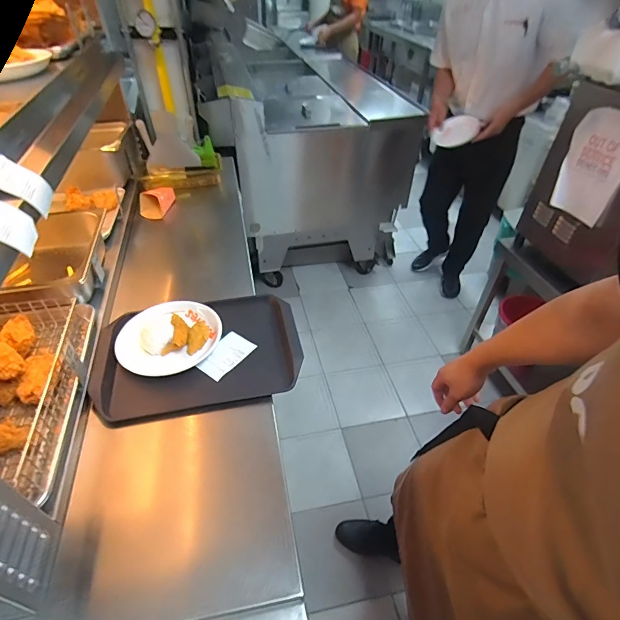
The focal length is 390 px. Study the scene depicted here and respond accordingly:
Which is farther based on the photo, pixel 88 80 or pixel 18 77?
pixel 88 80

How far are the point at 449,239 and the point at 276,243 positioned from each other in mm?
1128

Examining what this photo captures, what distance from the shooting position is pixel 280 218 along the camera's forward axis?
2.047 meters

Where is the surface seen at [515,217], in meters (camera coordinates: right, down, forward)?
(1.179, -0.526, 2.269)

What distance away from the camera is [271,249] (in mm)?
2171

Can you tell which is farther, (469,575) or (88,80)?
(88,80)

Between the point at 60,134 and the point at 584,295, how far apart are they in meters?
1.555

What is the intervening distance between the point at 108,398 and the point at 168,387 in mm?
112

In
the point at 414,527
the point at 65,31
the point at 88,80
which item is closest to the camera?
the point at 414,527

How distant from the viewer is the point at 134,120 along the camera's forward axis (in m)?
1.440

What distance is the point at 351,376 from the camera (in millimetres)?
1821

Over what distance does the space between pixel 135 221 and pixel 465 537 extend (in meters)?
1.281

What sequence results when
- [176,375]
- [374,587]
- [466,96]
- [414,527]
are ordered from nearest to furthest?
[414,527] < [176,375] < [374,587] < [466,96]

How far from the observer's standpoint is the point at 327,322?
2.091 m

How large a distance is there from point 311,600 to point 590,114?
1665 mm

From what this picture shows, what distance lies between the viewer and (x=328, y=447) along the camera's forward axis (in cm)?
154.7

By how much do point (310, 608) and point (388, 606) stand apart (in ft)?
0.799

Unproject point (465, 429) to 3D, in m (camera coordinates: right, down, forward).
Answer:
(0.234, 0.181, 0.583)

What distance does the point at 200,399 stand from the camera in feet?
2.437

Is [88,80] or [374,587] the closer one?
[374,587]

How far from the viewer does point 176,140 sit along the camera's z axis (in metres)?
1.466

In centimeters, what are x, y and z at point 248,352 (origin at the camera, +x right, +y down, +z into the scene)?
(-13.3, 9.3, 83.3)

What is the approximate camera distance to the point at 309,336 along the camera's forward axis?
194.5 centimetres
